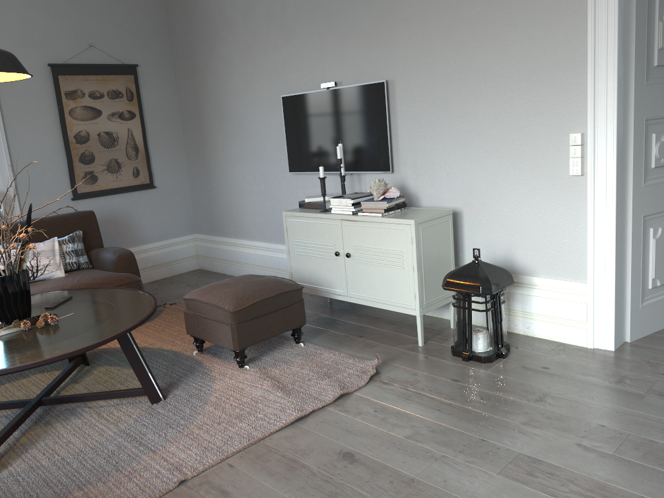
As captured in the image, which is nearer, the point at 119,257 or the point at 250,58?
the point at 119,257

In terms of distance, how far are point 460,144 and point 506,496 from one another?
7.03 ft

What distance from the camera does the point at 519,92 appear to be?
3229 mm

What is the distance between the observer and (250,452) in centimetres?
247

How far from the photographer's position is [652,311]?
330cm

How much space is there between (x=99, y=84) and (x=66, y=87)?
28 centimetres

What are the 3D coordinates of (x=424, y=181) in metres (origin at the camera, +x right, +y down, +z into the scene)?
(0.60, -0.44, 3.81)

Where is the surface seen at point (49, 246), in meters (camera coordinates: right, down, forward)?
(-1.99, -0.02, 4.12)

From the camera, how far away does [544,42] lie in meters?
3.08

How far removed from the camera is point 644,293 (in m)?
3.26

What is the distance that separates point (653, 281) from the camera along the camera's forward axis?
3.26 meters

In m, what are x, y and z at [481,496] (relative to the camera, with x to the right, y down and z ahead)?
(0.52, 0.87, 2.06)

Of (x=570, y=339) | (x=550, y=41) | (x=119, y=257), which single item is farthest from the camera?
(x=119, y=257)

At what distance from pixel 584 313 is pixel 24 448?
287 cm

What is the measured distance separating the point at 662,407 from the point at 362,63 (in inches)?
107

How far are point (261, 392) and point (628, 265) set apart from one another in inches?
81.4

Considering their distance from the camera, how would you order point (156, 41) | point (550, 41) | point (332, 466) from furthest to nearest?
point (156, 41), point (550, 41), point (332, 466)

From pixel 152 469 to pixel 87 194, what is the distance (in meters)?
3.37

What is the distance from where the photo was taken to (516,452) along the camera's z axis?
7.54 ft

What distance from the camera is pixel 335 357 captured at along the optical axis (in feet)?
11.0

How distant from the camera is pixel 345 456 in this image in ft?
7.79

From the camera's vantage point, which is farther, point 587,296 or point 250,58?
point 250,58

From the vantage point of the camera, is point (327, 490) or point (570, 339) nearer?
point (327, 490)
